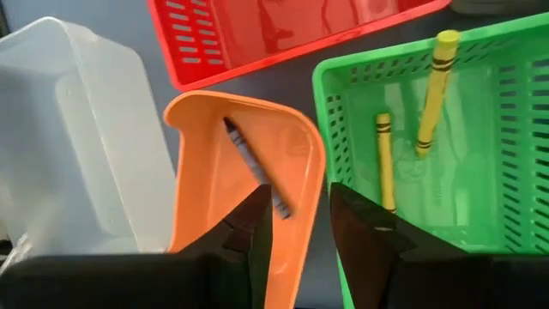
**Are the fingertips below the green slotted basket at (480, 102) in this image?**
Yes.

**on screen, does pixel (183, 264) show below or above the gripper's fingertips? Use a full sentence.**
In the picture, pixel (183, 264) is below the gripper's fingertips.

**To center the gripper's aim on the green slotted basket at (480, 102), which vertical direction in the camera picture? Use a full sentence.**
The gripper, to aim squarely at the green slotted basket at (480, 102), must move in the image up.

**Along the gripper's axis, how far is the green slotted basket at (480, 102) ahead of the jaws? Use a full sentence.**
The gripper's remaining advance to be level with the green slotted basket at (480, 102) is 7.6 cm.

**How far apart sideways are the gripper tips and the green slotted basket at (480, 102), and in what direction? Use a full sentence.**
Lining my fingers up with the green slotted basket at (480, 102) takes a sideways move of 11.8 cm right.

